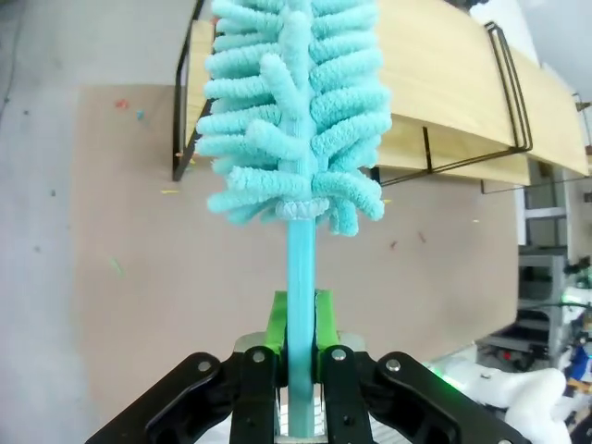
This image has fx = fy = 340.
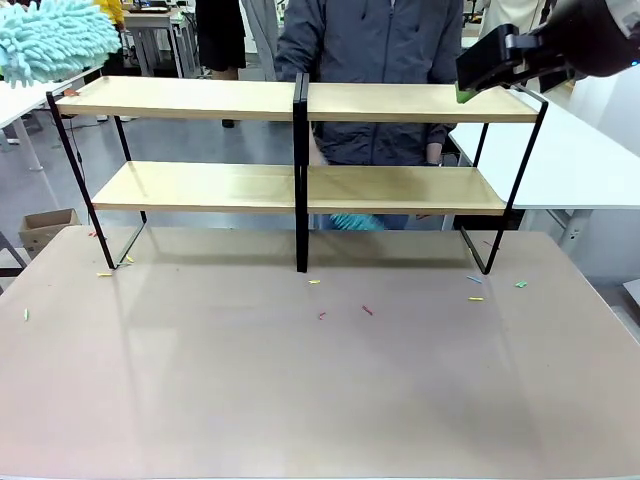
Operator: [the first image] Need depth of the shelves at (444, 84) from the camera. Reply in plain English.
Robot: 32.4 cm.
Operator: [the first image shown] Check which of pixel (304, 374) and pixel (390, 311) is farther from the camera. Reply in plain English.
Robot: pixel (390, 311)
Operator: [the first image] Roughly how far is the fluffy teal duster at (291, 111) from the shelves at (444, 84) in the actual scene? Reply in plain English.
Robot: approx 30.5 cm
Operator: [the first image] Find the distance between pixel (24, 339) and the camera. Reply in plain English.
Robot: About 77.7 cm from the camera.
